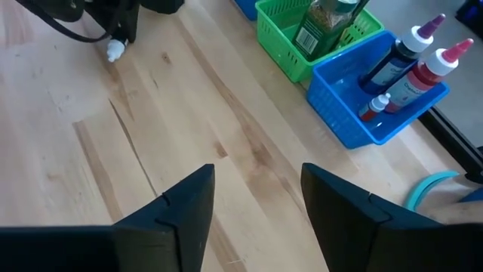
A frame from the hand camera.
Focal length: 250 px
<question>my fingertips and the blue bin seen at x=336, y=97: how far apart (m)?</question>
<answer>I'd put it at 0.197 meters.</answer>
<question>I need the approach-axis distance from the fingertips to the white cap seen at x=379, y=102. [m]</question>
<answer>0.197 meters forward.</answer>
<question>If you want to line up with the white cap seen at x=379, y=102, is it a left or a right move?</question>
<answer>I'd say right.</answer>
